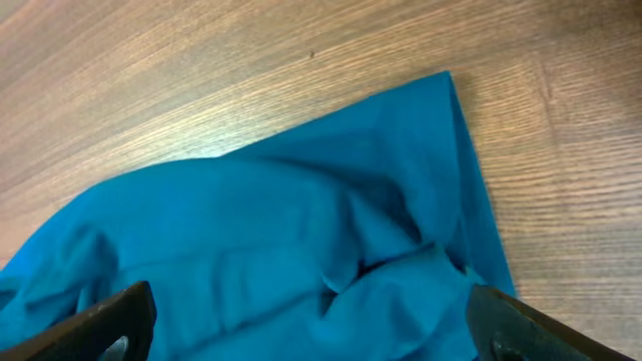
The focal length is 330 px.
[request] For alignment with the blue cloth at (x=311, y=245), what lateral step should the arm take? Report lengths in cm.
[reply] left: 0.5
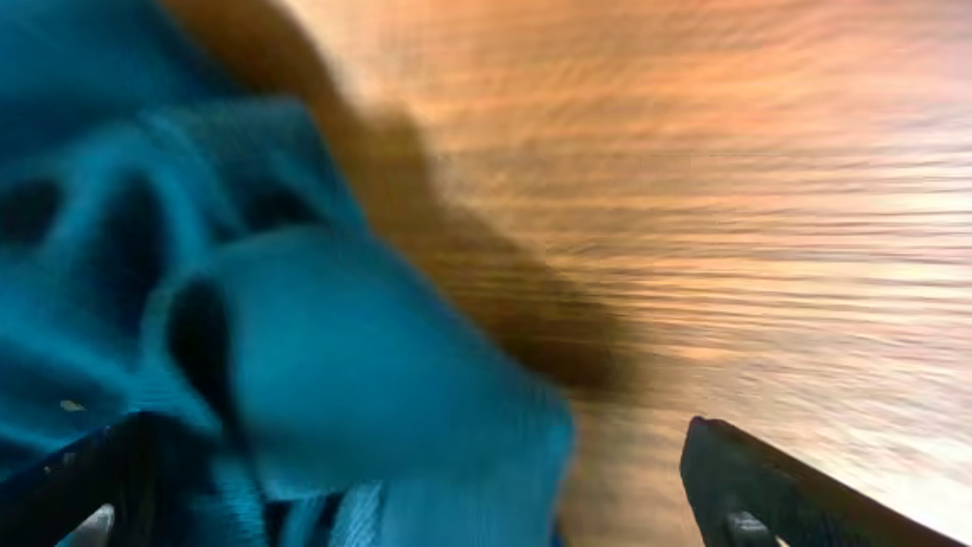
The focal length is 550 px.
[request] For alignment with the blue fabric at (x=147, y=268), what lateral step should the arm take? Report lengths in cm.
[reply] left: 5.7
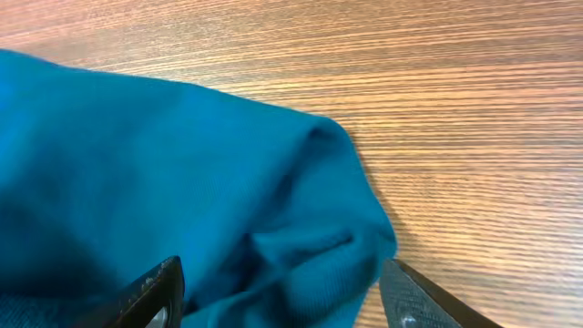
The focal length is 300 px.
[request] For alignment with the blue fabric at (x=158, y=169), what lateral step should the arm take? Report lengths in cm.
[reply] left: 7.1
